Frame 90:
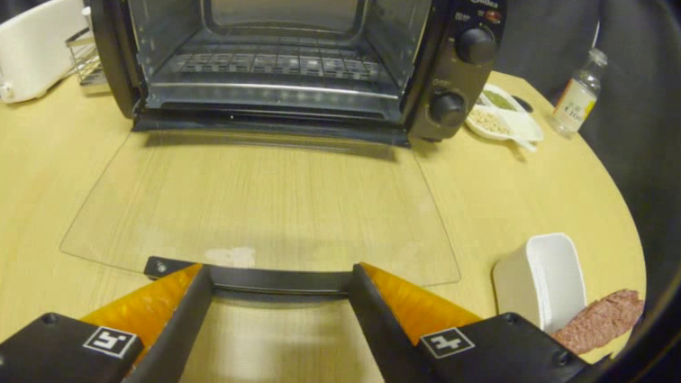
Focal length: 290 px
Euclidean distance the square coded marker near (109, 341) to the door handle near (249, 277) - 10.4 cm
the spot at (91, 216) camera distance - 17.7 cm
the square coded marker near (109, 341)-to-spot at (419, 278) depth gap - 14.3 cm
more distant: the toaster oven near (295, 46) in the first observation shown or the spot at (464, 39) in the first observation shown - the toaster oven near (295, 46) in the first observation shown
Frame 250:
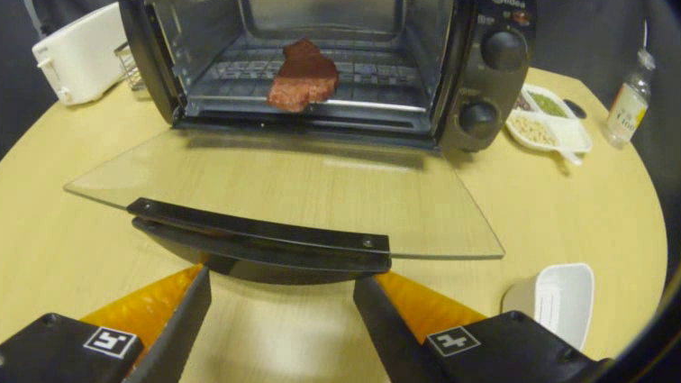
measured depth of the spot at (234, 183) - 25.7 cm
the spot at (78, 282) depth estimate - 17.0 cm
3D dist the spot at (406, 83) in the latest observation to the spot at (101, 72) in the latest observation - 49.7 cm
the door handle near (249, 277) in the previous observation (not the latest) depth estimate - 15.8 cm
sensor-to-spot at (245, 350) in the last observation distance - 15.8 cm
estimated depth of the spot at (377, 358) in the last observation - 15.6 cm
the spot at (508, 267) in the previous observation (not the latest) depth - 19.2 cm
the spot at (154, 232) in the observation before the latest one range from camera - 18.5 cm
